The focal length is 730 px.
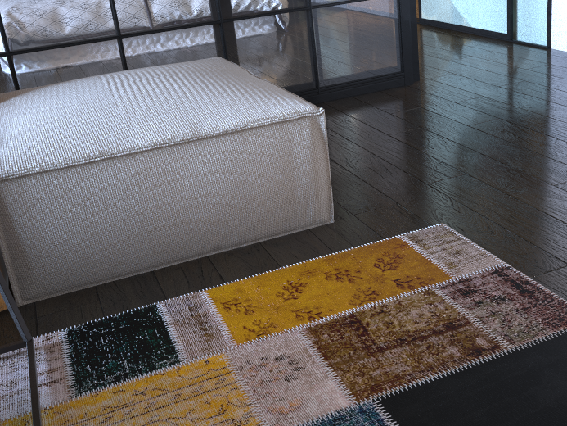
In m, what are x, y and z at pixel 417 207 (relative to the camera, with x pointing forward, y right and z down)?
(2.14, 0.40, -0.02)

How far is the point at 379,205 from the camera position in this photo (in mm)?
2188

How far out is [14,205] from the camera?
177cm

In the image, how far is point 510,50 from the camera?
4.01 meters

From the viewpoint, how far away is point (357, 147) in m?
2.72

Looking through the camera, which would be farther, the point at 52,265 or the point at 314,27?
the point at 314,27

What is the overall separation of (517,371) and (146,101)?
4.10 feet

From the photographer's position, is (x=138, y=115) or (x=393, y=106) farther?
(x=393, y=106)

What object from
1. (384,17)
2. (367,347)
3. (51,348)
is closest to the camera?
(367,347)

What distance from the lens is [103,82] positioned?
7.61 ft

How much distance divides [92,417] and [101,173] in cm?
64

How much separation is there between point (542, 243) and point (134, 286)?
1051 millimetres

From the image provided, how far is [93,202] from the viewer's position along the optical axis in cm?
182

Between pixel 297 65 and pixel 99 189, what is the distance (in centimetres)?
169

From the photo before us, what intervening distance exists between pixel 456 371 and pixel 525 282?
0.38 metres

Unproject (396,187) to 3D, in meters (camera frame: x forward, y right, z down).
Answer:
(2.31, 0.36, -0.08)

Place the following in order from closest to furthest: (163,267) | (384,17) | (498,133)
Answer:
1. (163,267)
2. (498,133)
3. (384,17)

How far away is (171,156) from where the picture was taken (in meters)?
1.86

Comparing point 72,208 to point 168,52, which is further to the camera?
point 168,52

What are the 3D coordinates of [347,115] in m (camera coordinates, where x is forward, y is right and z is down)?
(3.15, 0.28, -0.43)

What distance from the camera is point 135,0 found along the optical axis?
2.97 metres

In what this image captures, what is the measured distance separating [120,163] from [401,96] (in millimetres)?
1843

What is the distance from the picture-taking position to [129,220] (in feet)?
6.10
